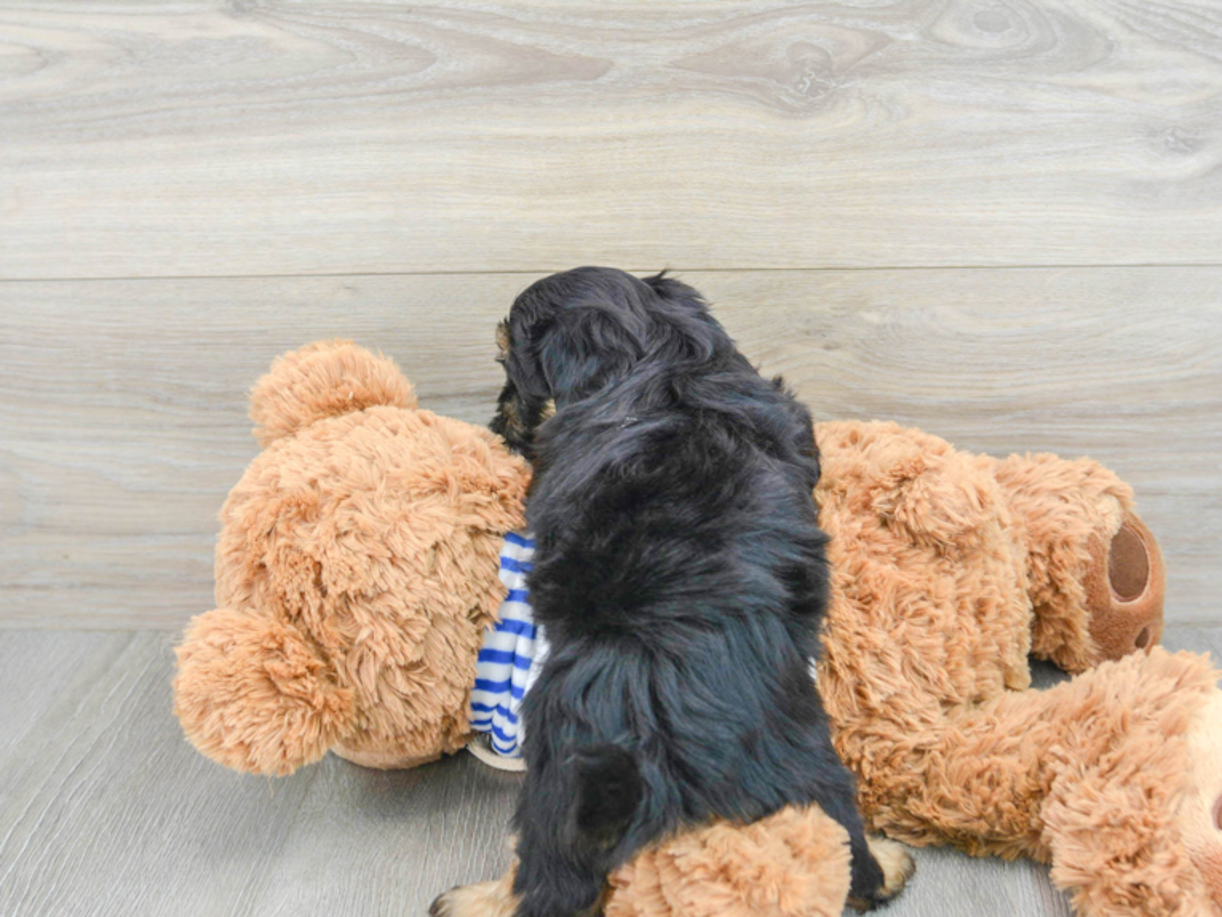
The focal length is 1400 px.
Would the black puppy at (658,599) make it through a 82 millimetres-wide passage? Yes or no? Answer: no
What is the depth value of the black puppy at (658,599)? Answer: 570 millimetres
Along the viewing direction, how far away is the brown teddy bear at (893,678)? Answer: 655 millimetres
